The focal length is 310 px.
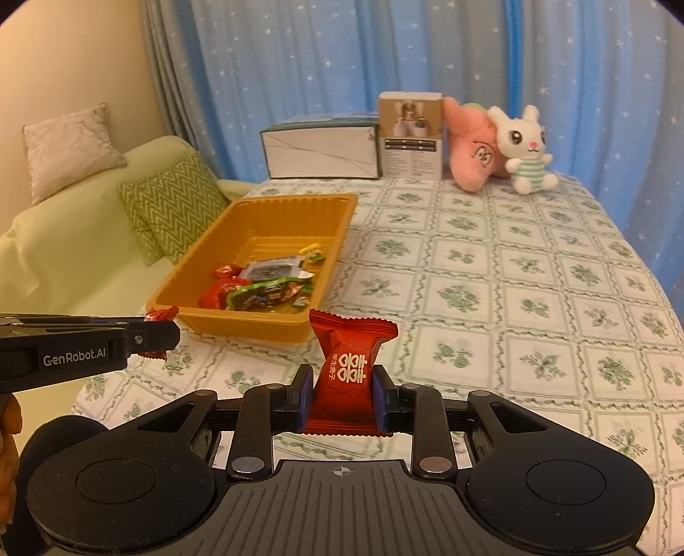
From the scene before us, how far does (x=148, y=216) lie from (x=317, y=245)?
3.070 feet

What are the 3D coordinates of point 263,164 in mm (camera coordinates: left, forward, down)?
(306, 1200, -529)

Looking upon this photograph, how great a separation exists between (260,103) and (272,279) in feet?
3.171

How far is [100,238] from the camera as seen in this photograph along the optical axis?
0.965 metres

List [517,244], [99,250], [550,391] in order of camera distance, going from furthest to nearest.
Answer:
[99,250], [517,244], [550,391]

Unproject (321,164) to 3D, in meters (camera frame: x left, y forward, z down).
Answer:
(0.036, 0.636, -0.277)

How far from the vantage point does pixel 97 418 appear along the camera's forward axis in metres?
0.263

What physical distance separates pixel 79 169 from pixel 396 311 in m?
1.247

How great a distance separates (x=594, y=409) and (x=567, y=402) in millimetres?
33

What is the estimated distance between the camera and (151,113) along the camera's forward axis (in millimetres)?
1171

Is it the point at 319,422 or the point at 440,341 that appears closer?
the point at 319,422

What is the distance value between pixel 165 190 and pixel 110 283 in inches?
17.09

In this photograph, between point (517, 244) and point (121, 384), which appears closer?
point (121, 384)

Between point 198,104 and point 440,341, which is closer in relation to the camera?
point 440,341

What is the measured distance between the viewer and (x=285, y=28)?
75.0cm

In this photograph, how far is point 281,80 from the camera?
901mm

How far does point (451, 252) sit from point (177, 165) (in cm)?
116.7

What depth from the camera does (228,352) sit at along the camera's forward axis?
32.3 centimetres

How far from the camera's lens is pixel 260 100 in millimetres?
1008

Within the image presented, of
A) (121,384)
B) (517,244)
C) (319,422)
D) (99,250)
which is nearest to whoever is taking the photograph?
(319,422)

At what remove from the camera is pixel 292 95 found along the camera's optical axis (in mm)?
921

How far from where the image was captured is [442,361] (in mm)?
287

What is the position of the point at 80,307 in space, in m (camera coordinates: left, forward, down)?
(1.017, 0.956, 0.047)
